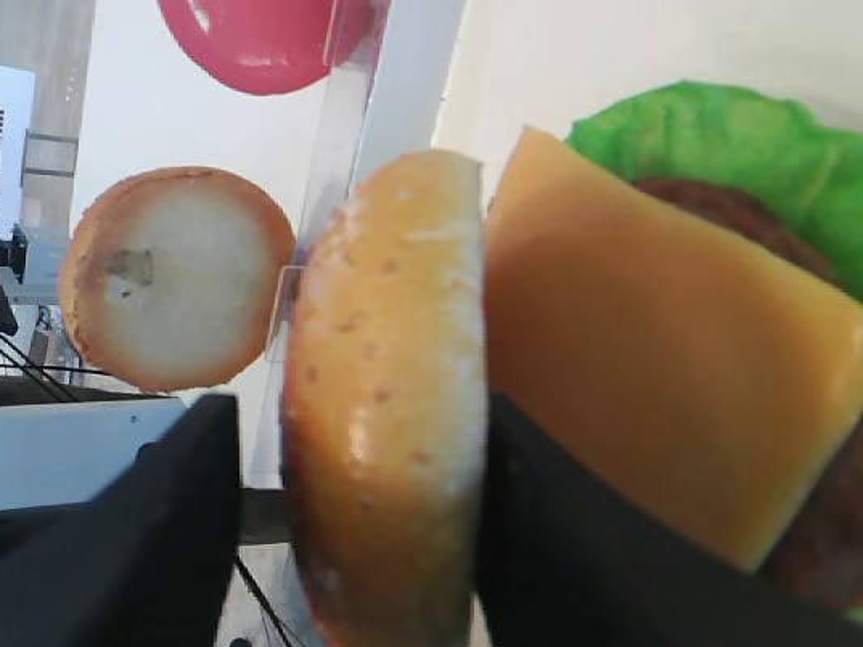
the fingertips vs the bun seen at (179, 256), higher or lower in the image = lower
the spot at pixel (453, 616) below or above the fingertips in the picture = below
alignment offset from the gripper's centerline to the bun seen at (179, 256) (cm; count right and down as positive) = -7, 3
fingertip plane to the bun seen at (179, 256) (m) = 0.18
